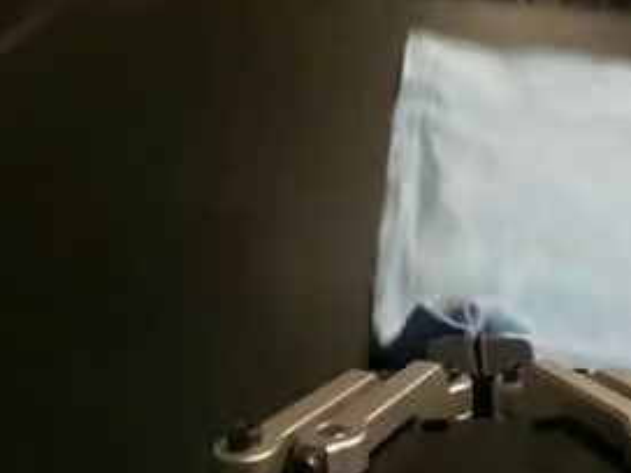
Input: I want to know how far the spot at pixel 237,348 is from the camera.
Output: around 13.2 in
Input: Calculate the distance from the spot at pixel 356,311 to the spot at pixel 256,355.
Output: around 2.0 in
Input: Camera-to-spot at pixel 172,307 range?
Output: around 14.1 in
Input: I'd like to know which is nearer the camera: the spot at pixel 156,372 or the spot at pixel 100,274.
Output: the spot at pixel 156,372
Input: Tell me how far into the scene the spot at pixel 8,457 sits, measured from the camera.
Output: around 11.4 in
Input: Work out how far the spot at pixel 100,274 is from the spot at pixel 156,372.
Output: around 2.8 in
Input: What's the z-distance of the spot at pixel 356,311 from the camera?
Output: around 14.0 in
